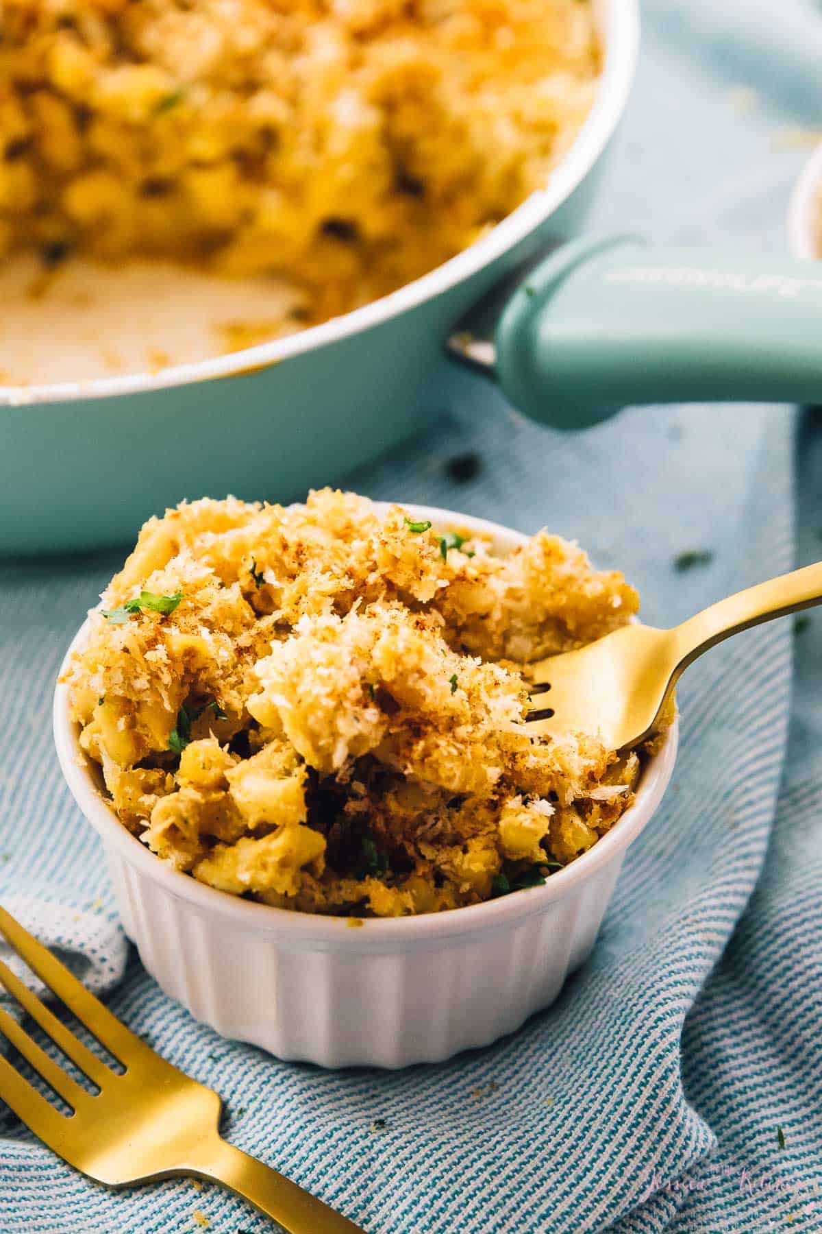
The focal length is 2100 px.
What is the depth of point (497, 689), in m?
0.328
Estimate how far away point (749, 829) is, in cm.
38.2
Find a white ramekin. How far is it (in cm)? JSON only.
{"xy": [370, 960], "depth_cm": 32.3}
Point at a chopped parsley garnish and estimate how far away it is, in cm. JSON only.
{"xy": [142, 605], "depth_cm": 32.6}
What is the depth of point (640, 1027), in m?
0.346
